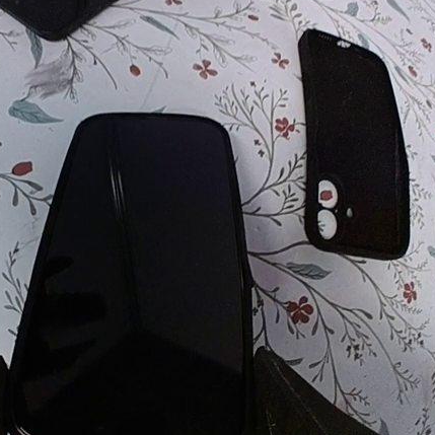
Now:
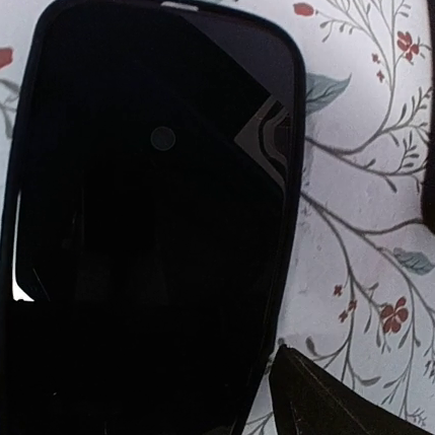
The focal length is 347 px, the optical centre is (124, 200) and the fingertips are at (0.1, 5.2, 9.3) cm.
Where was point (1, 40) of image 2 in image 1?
[24, 157]
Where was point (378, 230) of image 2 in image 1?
[270, 252]
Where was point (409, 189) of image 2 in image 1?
[292, 222]
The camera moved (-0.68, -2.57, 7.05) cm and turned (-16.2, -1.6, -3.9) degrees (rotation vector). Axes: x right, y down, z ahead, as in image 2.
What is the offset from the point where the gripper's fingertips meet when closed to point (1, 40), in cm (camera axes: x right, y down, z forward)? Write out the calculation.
Same point in image 1: (24, 157)
Lens distortion: too large to triangulate
Depth ≈ 9.2 cm
Right of the camera ≈ -3.7 cm
Down from the camera ≈ -4.8 cm
Offset = (right, down, depth) - fingertips = (-3.7, -4.8, 9.2) - (0.1, 5.2, 9.3) = (-3.8, -10.0, -0.1) cm
Between the fingers? no
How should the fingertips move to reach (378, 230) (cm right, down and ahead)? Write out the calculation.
Same point in image 1: (270, 252)
Lens distortion: too large to triangulate
Depth ≈ 9.6 cm
Right of the camera ≈ 8.7 cm
Down from the camera ≈ 1.0 cm
Offset = (right, down, depth) - fingertips = (8.7, 1.0, 9.6) - (0.1, 5.2, 9.3) = (8.6, -4.2, 0.3) cm
Between the fingers? no
